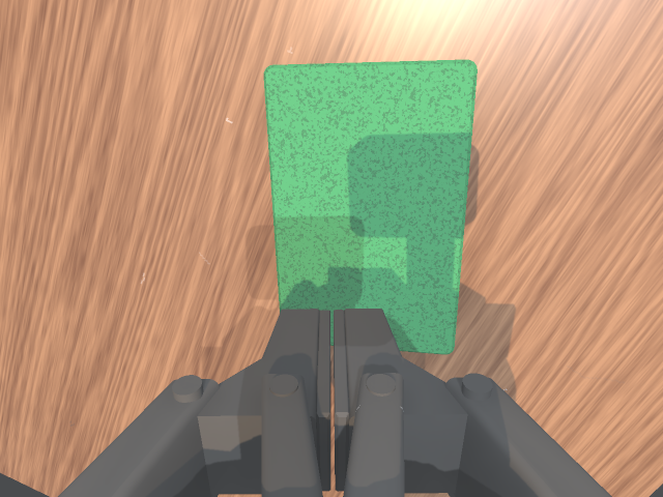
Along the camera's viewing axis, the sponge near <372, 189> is 15 cm out.
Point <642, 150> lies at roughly 16 cm from the camera.
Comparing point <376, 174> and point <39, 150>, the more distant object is point <39, 150>.
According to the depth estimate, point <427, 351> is 16 cm from the camera.
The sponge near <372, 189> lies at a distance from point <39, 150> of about 15 cm.
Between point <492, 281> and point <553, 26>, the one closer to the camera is point <553, 26>.
